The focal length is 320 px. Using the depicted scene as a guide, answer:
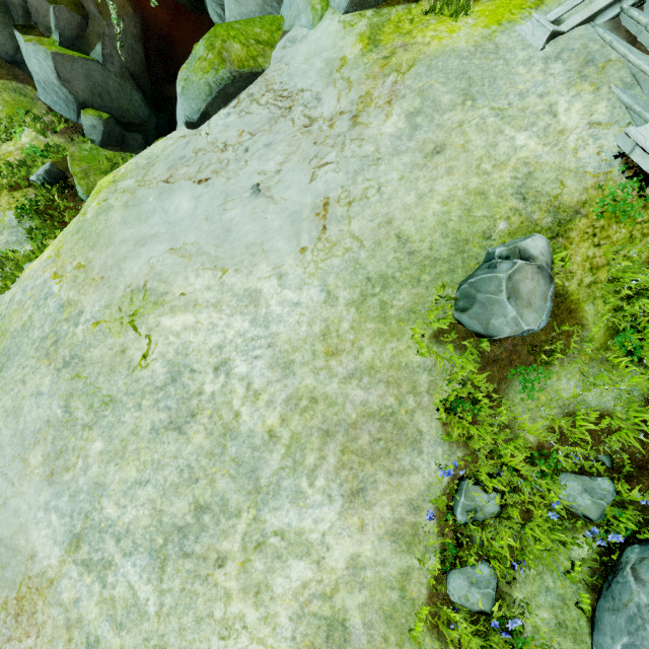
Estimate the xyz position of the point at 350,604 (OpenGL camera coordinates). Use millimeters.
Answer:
(347, -3760, -4352)

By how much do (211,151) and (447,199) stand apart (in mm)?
4565

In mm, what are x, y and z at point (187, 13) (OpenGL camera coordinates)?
(-5508, 12459, -13008)

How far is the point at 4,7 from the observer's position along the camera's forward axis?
434 inches

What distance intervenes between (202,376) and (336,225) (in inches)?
125

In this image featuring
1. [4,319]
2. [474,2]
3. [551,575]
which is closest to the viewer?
[551,575]

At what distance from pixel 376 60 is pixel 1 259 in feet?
39.7

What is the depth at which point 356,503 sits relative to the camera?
472 centimetres

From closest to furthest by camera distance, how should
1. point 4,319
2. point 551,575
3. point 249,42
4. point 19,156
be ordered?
point 551,575
point 249,42
point 4,319
point 19,156

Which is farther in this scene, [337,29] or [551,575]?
[337,29]

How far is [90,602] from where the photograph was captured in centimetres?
486

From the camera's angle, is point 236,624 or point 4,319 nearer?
point 236,624

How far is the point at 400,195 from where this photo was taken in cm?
493

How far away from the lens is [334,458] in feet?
15.6

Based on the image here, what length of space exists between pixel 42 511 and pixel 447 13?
10.6m

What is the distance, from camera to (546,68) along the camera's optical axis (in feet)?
15.8

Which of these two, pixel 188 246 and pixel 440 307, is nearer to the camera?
pixel 440 307

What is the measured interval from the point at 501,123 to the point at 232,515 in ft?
22.8

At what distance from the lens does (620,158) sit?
14.4 ft

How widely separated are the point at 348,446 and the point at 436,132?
491 cm

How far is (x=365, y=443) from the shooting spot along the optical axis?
476 cm

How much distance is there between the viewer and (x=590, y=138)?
4.51 m

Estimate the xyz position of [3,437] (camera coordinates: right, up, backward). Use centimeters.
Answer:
(-578, -203, -584)
